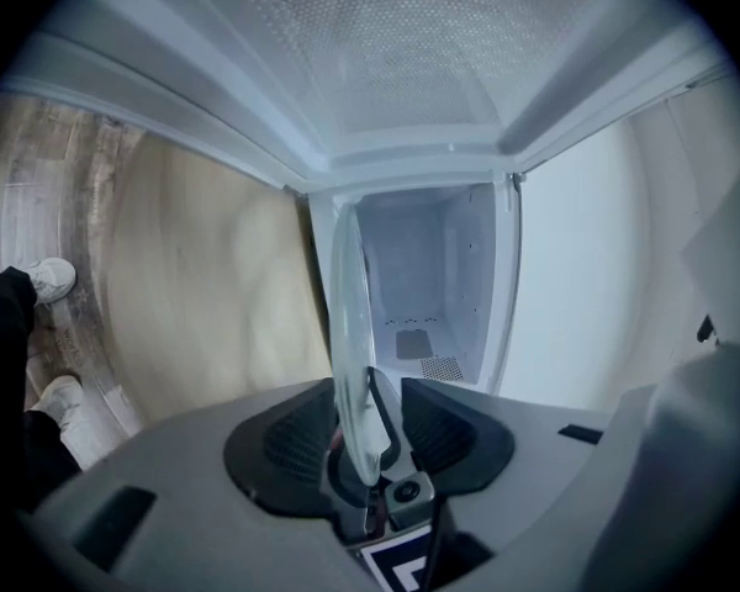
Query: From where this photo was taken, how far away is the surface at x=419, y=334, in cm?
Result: about 40.4cm
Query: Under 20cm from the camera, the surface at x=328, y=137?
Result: yes
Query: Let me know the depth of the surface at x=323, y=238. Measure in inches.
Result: about 7.7in
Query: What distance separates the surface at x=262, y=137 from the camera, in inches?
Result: about 2.9in
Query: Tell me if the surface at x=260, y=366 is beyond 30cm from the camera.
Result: no
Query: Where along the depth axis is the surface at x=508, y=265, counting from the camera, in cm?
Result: about 18.1cm
